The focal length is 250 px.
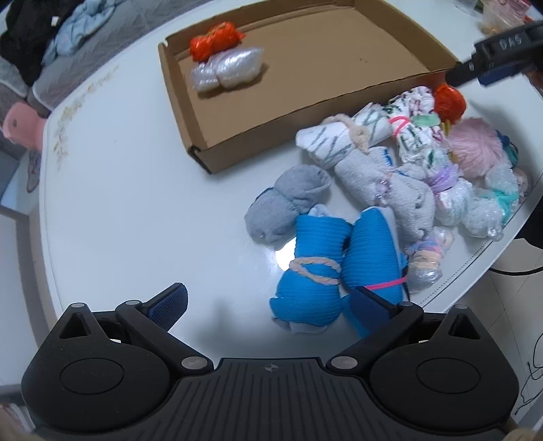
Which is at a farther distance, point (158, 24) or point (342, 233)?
point (158, 24)

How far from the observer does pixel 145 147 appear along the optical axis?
25.8 cm

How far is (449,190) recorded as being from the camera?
162mm

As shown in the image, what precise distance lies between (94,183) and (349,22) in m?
0.418

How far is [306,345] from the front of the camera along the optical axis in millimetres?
185

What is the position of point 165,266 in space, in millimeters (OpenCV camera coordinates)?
(-98, 36, 219)

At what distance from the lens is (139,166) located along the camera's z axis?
0.252 meters

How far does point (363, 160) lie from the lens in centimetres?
17.8

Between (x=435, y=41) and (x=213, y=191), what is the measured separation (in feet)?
1.038

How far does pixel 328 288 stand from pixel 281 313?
0.037m

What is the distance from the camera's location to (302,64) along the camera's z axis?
25.1cm

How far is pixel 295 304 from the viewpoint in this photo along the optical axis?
0.163 m

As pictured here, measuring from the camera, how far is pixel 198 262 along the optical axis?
0.707 feet

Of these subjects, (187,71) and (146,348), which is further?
(187,71)

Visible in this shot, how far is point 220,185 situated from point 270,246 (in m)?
0.075

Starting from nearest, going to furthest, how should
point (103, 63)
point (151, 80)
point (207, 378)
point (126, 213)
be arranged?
point (207, 378)
point (126, 213)
point (151, 80)
point (103, 63)

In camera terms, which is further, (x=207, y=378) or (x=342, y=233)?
(x=342, y=233)

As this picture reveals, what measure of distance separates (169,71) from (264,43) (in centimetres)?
13.5

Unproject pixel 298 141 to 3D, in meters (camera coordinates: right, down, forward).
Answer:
(0.022, -0.067, 0.191)

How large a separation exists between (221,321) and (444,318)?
6.73 inches

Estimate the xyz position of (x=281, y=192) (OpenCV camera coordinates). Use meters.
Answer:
(0.008, -0.025, 0.181)

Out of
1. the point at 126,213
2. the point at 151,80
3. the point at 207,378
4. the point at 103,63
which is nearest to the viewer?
the point at 207,378

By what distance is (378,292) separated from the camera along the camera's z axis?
0.458 ft
